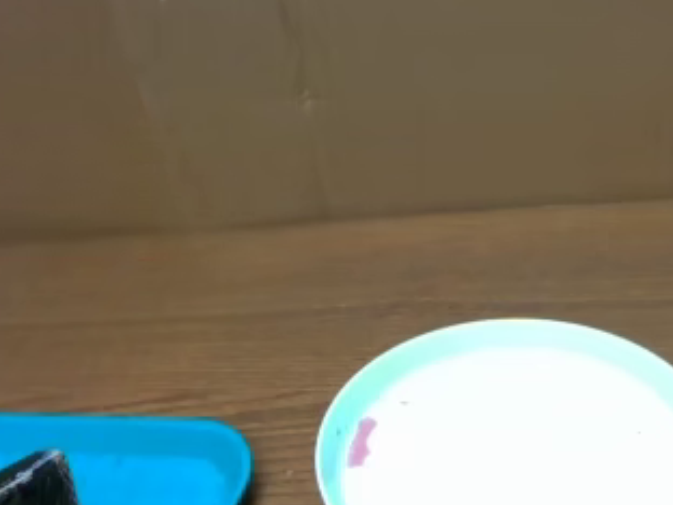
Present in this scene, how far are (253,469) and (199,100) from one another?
36.6 centimetres

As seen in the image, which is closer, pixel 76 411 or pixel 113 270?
pixel 76 411

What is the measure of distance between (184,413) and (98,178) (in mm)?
342

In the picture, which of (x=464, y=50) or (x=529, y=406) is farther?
(x=464, y=50)

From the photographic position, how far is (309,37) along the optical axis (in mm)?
587

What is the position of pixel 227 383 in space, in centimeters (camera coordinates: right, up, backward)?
(-6.8, -8.3, -45.9)

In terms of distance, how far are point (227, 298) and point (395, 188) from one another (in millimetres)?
184

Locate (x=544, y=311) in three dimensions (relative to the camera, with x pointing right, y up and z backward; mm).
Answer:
(142, -40, -464)

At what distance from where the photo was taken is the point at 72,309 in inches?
23.58

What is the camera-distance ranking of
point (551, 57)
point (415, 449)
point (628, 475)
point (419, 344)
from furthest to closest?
point (551, 57) → point (419, 344) → point (415, 449) → point (628, 475)

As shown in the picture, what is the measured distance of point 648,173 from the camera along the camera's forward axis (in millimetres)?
579

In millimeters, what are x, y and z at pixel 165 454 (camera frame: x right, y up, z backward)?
(-93, -111, -401)

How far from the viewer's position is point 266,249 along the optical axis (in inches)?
25.14

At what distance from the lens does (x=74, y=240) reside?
73.8 centimetres

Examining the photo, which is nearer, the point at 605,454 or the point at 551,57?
the point at 605,454

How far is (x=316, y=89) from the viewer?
60.7 cm

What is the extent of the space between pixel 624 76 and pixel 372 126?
0.216m

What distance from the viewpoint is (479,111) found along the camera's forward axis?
23.02 inches

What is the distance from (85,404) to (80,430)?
0.044 meters

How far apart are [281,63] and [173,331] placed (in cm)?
24.1

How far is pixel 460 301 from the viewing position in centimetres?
49.6

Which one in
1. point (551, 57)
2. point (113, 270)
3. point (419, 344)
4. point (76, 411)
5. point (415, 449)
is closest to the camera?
point (415, 449)

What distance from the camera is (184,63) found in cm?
62.2
